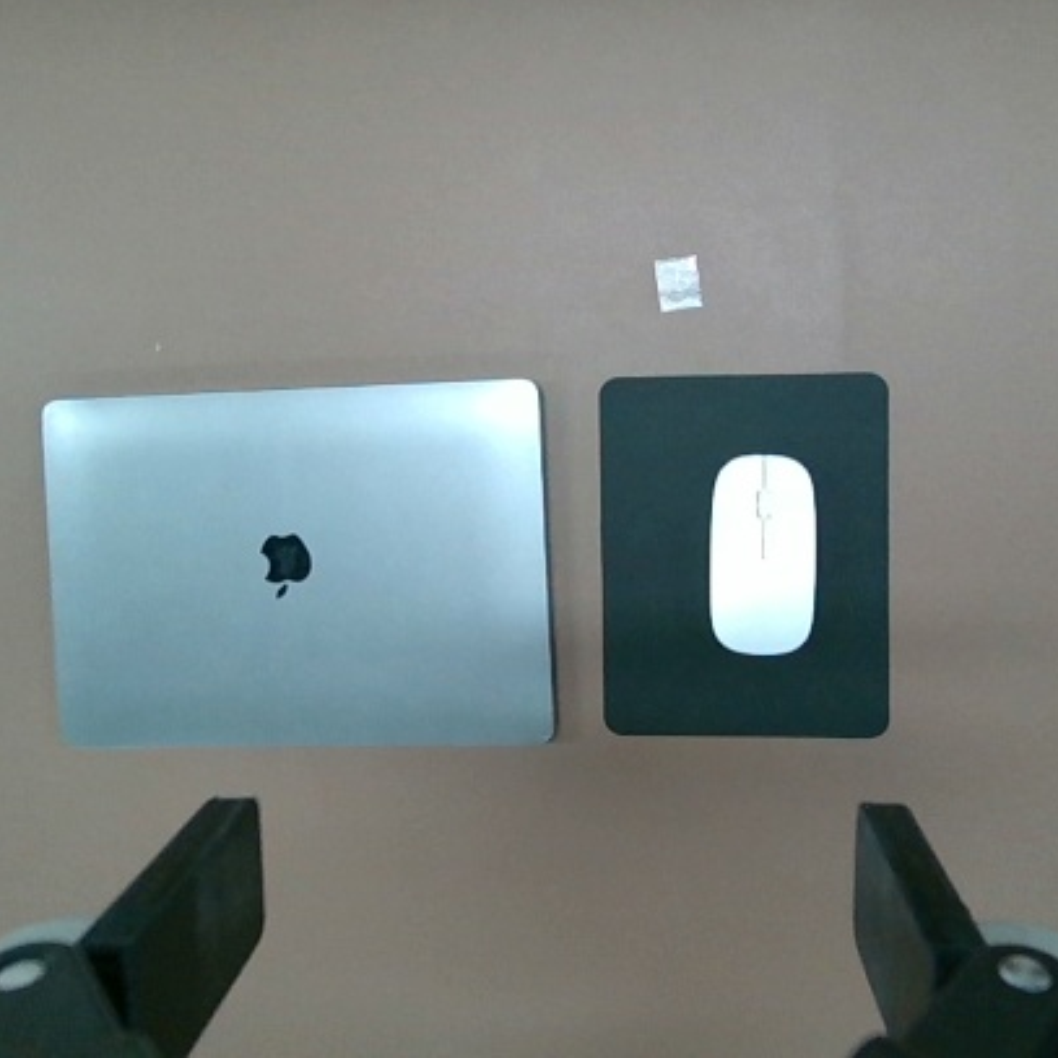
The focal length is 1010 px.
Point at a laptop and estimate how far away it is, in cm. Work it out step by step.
Position in the image: (289, 565)
Edges: (54, 581), (547, 560)
Apparent size = sqrt((547 - 54)**2 + (581 - 560)**2) = 493 px
True size ~ 30.4 cm
Distance from the camera = focal length * true size / apparent size = 1010 * 30.4 / 493 = 62.3 cm
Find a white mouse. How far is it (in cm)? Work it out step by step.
Position in the image: (762, 523)
Edges: (762, 456), (762, 653)
Apparent size = 653 - 456 = 197 px
True size ~ 11.3 cm
Distance from the camera = focal length * true size / apparent size = 1010 * 11.3 / 197 = 57.9 cm
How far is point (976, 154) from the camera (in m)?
0.555
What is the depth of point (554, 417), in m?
0.583
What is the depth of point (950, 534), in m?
0.565
